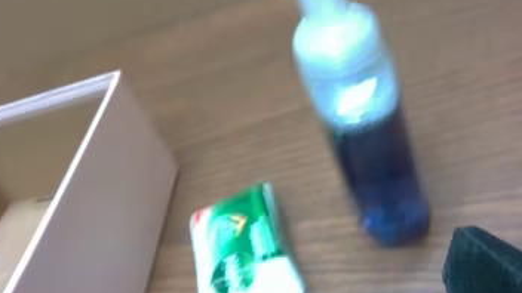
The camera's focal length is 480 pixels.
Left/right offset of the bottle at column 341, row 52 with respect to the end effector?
Right by 5.7 centimeters
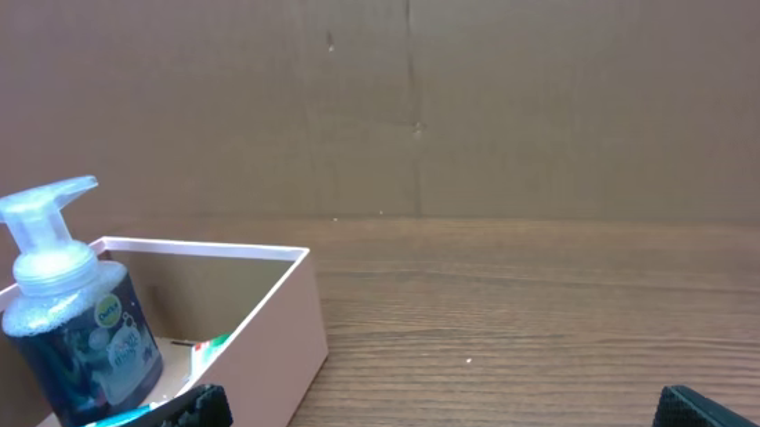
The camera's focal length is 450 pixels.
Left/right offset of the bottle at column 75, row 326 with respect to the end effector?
Left by 23.3 centimeters
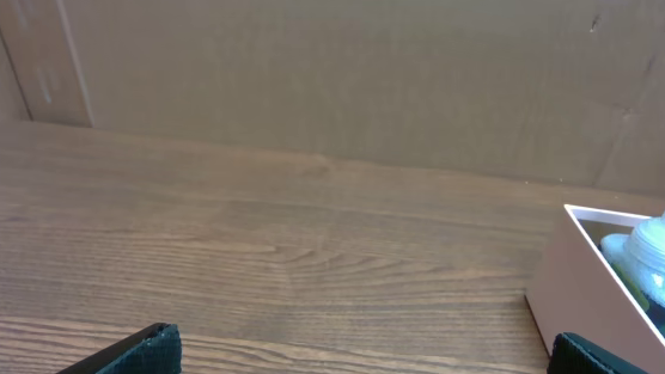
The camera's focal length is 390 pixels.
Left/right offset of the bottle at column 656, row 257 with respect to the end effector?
Right by 18.8 centimeters
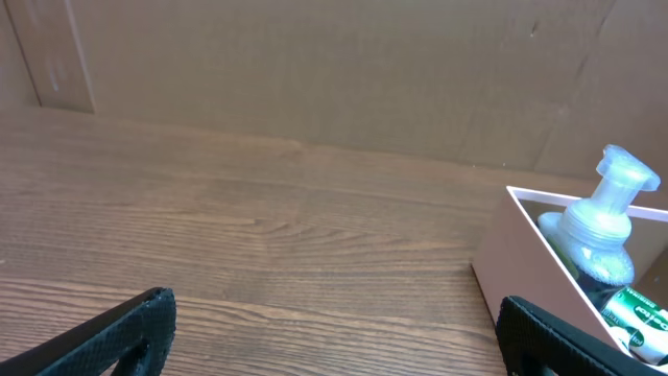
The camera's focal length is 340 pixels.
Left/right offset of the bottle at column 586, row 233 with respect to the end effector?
Right by 18.6 centimeters
